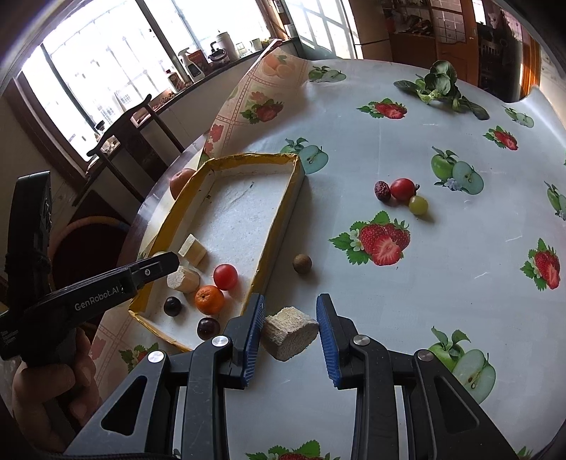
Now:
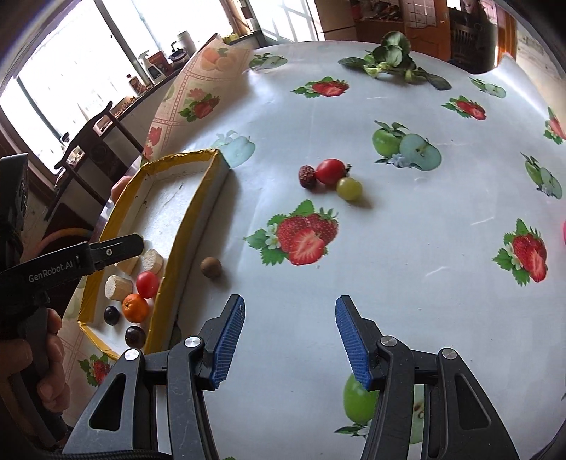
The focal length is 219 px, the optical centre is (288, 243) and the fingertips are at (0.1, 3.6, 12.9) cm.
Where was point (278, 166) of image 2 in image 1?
[351, 177]
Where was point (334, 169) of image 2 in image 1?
[407, 188]
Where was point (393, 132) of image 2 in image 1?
[447, 159]
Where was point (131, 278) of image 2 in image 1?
[197, 270]
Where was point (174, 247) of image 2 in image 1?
[267, 242]
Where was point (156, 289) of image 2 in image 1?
[236, 282]
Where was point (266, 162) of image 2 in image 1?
[340, 173]
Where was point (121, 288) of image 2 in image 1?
[189, 279]
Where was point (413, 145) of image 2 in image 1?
[462, 172]
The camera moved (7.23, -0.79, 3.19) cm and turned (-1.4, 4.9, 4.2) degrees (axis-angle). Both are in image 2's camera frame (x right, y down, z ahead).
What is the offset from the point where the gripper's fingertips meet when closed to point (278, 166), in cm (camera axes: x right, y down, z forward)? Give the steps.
Match in image 1: (351, 177)
Lens distortion: too large to triangulate
Depth ~ 26.4 cm
Right of the camera ~ -1.3 cm
Down from the camera ~ -9.8 cm
From the fingertips = (right, down, depth) - fingertips = (-1.3, -9.8, 26.4) - (0.1, 3.6, 12.9) = (-1.4, -13.4, 13.5) cm
Is that point where the fingertips would close? no
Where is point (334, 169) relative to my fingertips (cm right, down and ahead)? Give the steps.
Match in image 1: (407, 188)
Lens distortion: too large to triangulate
Depth ~ 21.1 cm
Right of the camera ~ 4.7 cm
Down from the camera ~ -7.6 cm
From the fingertips = (right, down, depth) - fingertips = (4.7, -7.6, 21.1) - (0.1, 3.6, 12.9) = (4.6, -11.2, 8.2) cm
Is that point where the fingertips would close? no
